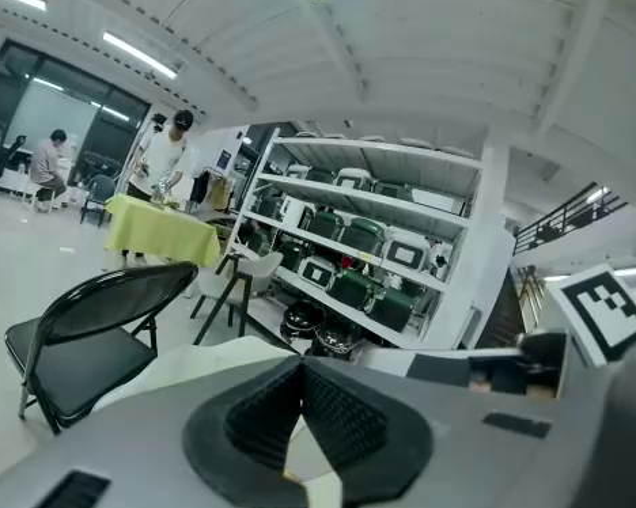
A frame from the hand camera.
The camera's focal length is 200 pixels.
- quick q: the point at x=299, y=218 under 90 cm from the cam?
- nope
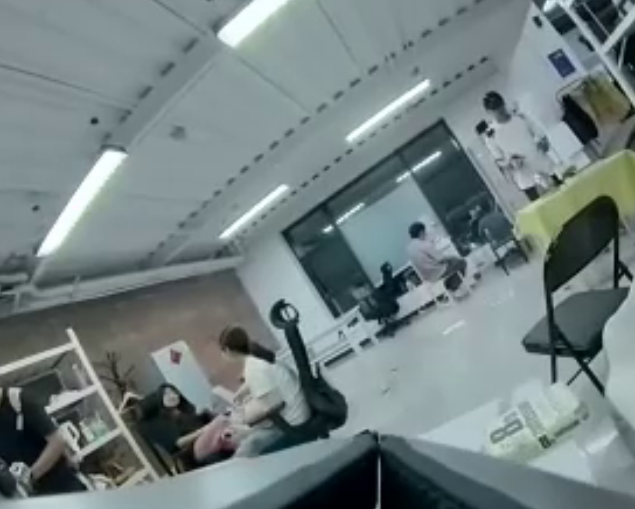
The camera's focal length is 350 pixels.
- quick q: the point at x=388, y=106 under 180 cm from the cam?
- nope
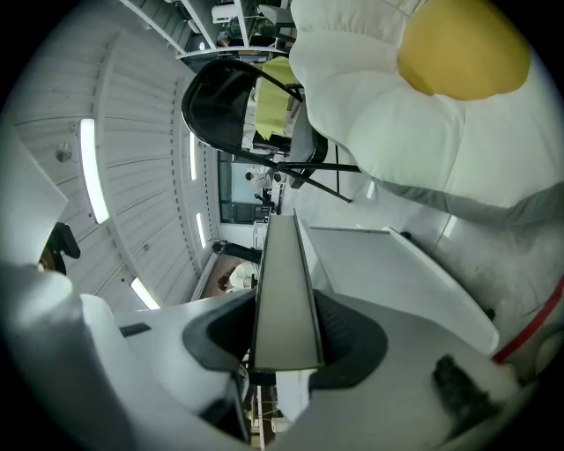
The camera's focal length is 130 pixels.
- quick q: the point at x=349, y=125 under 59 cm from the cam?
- yep
